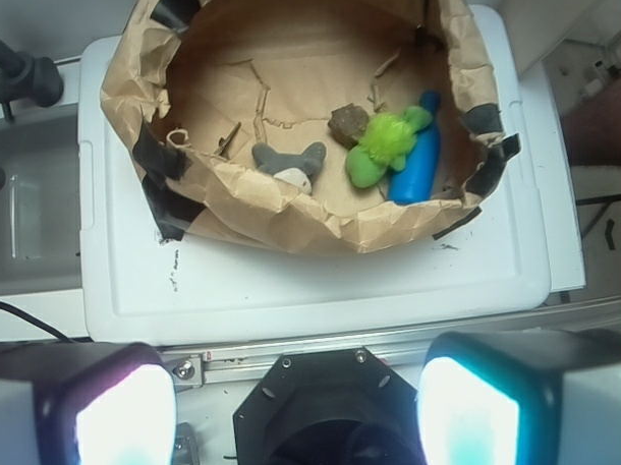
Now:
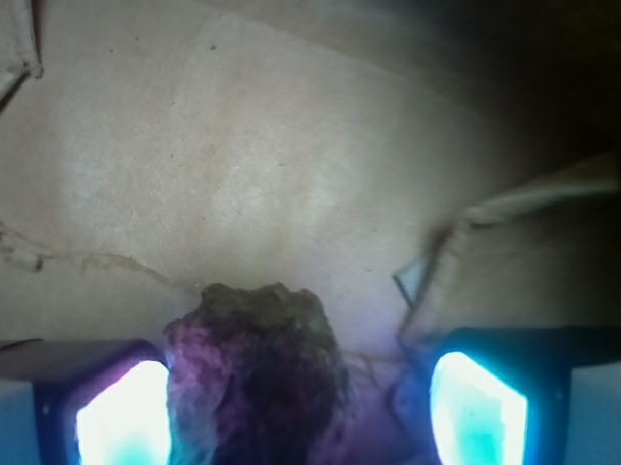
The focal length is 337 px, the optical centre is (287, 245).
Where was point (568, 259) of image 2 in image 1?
[406, 76]
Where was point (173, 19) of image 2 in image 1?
[291, 66]
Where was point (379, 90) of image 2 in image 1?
[342, 60]
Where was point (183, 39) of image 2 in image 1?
[295, 70]
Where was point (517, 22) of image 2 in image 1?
[368, 27]
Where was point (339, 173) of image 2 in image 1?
[342, 83]
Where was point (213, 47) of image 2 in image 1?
[302, 68]
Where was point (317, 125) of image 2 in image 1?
[332, 75]
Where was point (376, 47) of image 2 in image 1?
[337, 51]
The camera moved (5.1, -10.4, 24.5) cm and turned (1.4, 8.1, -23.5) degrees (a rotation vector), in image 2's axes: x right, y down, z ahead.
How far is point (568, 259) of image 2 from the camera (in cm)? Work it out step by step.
In image 1: (406, 76)
Lens distortion: too large to triangulate
Estimated depth ≈ 7.5 cm
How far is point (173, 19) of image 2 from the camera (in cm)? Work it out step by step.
In image 1: (291, 66)
Lens distortion: too large to triangulate
Estimated depth ≈ 7.2 cm
